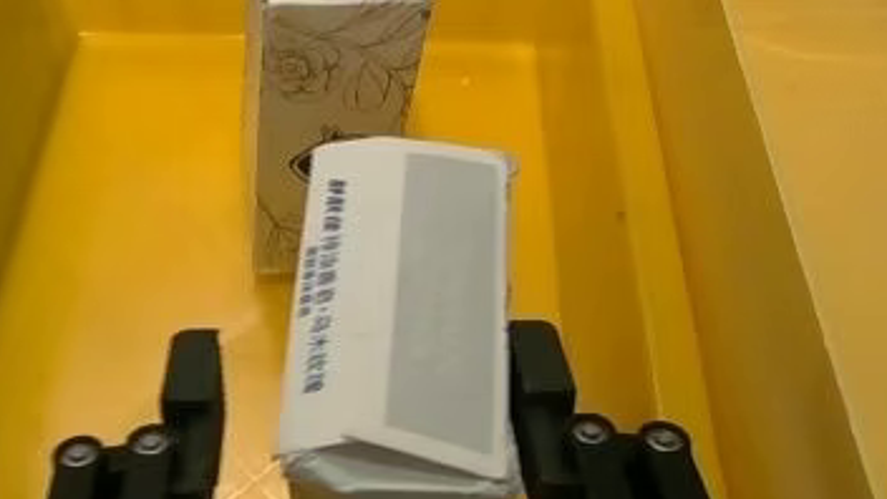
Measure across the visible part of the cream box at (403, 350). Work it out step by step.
Actual size ≈ 3.1 cm
Edge pixels: (288, 350), (505, 350)
Apparent size = 505 - 288 = 217 px
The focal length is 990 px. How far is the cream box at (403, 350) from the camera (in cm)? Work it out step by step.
Distance = focal length × actual size / apparent size = 990 × 3.1 / 217 = 14.1 cm
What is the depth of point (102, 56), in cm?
33.9
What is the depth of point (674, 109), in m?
0.212
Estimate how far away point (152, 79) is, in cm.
33.4
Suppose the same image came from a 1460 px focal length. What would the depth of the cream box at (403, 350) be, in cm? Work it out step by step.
Distance = focal length × actual size / apparent size = 1460 × 3.1 / 217 = 20.9 cm
